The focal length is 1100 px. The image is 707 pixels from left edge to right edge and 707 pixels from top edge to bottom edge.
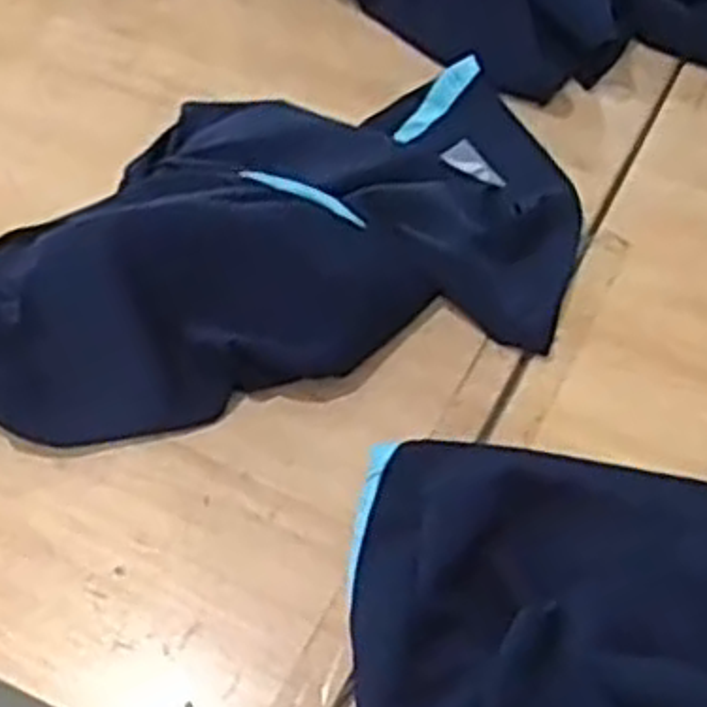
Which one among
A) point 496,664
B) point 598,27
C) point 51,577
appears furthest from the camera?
point 598,27

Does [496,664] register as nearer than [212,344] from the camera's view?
Yes

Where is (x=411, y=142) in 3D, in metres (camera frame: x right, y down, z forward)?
(0.045, -0.154, 0.861)

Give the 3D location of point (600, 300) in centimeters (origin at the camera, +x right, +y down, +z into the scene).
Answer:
(17.2, -3.4, 77.3)

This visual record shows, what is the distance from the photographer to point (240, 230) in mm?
742

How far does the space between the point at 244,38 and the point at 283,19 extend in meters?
0.037

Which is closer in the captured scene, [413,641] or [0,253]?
[413,641]

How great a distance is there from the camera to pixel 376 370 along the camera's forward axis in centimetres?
75.1

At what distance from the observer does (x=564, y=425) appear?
0.718 meters

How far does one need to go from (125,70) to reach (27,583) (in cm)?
44.7

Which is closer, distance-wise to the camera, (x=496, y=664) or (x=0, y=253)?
(x=496, y=664)

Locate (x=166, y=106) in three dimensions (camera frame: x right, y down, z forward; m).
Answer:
(-0.146, -0.189, 0.916)

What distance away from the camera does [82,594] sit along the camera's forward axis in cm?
67.3

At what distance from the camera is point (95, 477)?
28.27 inches

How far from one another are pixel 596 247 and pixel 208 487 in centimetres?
32.4

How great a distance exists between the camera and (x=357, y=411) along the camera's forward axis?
734mm

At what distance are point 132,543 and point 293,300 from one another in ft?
0.629

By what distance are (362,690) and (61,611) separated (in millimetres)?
196

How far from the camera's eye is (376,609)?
2.097 ft

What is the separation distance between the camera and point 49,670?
2.112 feet

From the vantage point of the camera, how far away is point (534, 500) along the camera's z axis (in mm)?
660

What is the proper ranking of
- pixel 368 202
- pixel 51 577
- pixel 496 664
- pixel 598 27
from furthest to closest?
pixel 598 27, pixel 368 202, pixel 51 577, pixel 496 664

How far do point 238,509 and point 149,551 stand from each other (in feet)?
0.201
